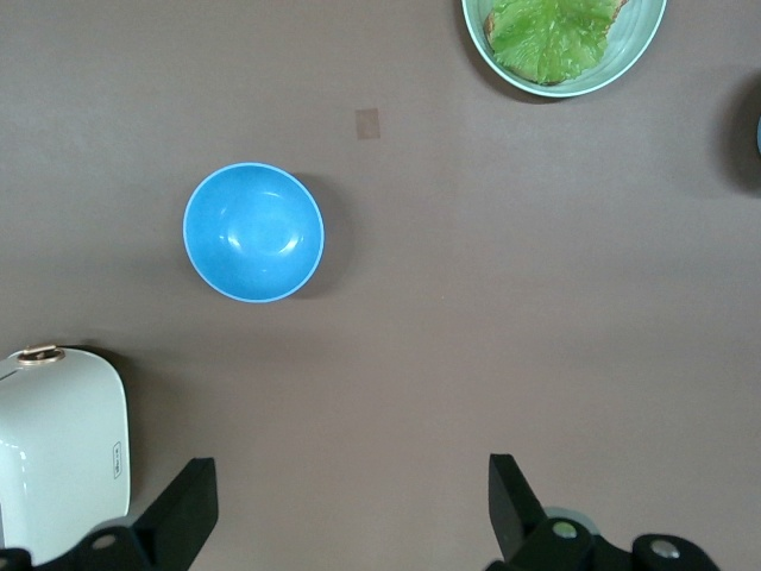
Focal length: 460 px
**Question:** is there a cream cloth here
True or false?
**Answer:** False.

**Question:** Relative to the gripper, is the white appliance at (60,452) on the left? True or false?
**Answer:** True.

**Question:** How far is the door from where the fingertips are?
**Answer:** No door in view.

